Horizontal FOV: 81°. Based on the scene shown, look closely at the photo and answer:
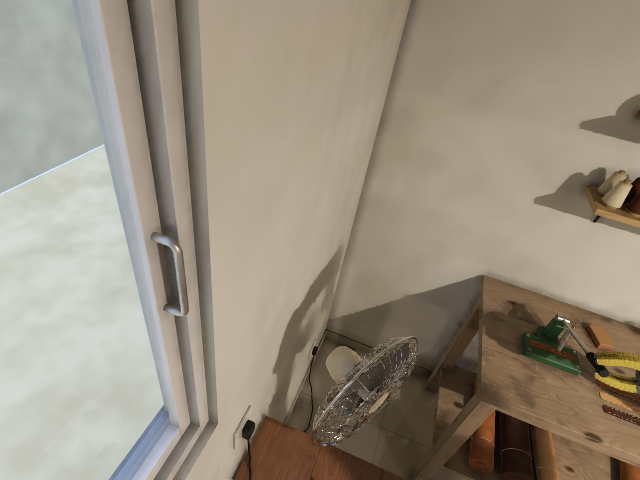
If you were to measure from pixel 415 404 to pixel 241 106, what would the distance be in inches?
84.40

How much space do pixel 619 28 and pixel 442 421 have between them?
5.569 ft

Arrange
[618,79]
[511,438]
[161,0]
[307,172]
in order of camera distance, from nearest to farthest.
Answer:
[161,0]
[307,172]
[618,79]
[511,438]

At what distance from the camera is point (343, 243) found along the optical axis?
1.757m

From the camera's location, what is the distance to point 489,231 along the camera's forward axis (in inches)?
63.99

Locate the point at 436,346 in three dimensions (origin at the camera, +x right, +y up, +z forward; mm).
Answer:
(658, -601, 2132)

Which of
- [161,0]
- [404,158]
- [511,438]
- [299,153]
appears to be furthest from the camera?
[511,438]

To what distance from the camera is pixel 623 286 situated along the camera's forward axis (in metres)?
1.558

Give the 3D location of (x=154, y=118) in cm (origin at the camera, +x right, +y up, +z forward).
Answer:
(-14.9, 11.0, 34.1)

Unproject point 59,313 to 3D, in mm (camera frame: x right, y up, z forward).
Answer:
(-1566, -442, 2268)

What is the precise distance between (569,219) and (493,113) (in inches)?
20.83

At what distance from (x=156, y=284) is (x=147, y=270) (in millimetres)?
28

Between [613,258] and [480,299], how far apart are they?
525mm

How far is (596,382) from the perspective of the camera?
1374 mm

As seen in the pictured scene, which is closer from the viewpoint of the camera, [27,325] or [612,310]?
[612,310]

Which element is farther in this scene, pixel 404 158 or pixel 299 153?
pixel 404 158

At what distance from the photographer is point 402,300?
202.4 centimetres

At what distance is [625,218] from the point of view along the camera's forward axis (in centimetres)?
123.6

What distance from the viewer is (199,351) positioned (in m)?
0.594

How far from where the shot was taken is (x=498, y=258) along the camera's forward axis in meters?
1.684

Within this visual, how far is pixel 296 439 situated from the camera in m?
1.183

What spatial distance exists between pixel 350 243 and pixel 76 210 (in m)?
2.358
